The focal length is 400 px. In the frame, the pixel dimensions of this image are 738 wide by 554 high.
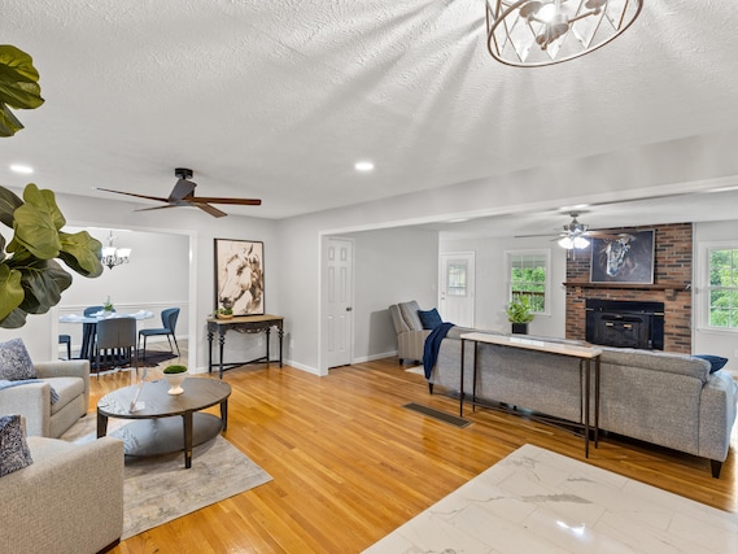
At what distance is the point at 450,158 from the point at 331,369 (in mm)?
3798

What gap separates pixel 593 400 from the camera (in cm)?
345

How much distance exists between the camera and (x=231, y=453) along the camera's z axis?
311 centimetres

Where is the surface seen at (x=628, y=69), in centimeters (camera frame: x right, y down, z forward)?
(113, -91, 178)

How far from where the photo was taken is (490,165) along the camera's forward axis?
10.8 ft

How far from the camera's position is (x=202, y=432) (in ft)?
10.9

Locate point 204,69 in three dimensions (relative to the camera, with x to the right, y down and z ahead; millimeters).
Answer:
(-734, -923, 1752)

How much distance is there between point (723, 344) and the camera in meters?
6.10

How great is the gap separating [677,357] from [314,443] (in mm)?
2951

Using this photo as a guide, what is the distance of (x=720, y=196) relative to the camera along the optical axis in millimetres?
4268

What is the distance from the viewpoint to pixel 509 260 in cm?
872

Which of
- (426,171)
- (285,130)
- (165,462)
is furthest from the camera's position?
(426,171)

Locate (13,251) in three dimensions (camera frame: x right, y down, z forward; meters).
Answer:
(-0.49, -0.04, 0.54)

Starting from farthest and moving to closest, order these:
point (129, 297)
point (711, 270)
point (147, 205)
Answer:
point (129, 297)
point (711, 270)
point (147, 205)

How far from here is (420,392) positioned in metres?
4.77

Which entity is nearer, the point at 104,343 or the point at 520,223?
the point at 104,343

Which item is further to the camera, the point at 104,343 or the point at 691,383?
the point at 104,343

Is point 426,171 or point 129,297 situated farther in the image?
point 129,297

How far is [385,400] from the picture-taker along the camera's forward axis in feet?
14.7

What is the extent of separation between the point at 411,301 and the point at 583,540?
4820 mm

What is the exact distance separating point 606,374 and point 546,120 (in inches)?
86.9

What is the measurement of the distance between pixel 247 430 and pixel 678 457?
3554mm

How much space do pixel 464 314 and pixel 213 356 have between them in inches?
228
